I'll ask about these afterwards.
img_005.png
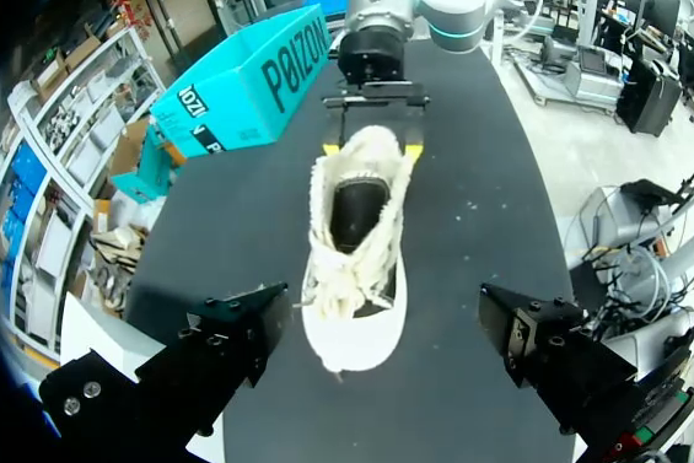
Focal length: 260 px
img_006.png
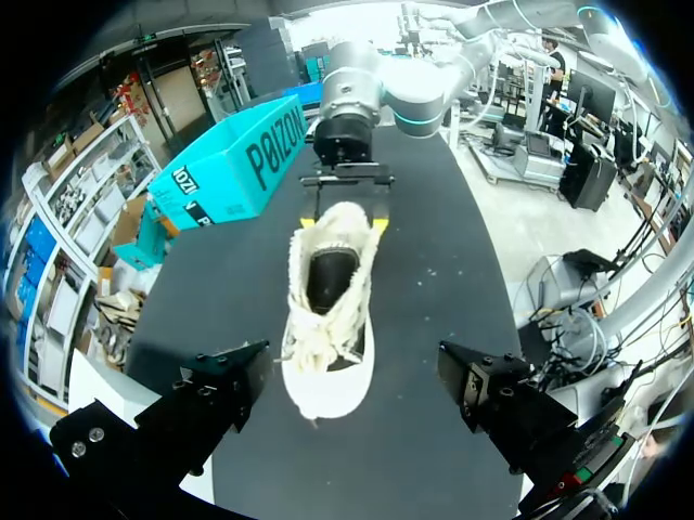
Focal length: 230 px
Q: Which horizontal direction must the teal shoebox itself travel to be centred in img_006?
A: Right
